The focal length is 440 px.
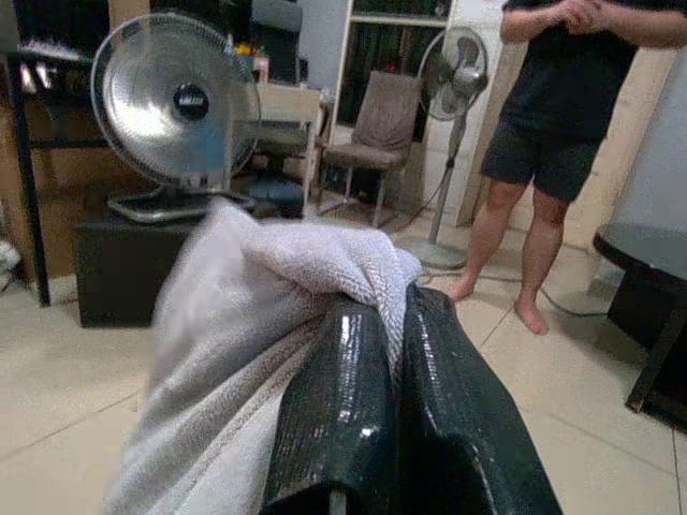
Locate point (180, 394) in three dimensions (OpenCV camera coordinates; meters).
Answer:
(-0.043, 0.036, 0.113)

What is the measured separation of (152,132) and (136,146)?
54 mm

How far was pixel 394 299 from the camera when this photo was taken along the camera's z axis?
8.5cm

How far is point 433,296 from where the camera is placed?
0.090m

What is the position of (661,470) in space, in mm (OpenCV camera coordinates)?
(706, 483, 990)

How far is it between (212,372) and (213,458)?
0.85 inches

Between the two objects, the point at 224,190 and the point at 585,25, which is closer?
the point at 585,25

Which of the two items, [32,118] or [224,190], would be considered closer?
[32,118]

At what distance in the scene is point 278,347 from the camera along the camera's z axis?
0.342ft

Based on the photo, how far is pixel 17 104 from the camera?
1008mm

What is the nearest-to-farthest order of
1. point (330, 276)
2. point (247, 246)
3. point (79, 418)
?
point (330, 276) → point (247, 246) → point (79, 418)

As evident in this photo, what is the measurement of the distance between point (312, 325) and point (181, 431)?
0.040 metres

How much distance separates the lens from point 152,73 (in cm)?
106.9

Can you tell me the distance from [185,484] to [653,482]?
1.196 m

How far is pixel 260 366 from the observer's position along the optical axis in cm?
10.5

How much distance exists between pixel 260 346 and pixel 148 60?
117.0cm

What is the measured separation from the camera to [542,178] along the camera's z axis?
1.396 m

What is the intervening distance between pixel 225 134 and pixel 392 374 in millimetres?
1223

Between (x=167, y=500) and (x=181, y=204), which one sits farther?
(x=181, y=204)

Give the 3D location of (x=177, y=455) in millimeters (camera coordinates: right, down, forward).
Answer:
(-39, 46, 101)

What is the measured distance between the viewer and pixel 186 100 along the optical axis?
1092 mm

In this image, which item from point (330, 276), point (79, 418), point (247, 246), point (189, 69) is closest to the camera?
point (330, 276)

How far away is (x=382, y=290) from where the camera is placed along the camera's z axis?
3.37 inches
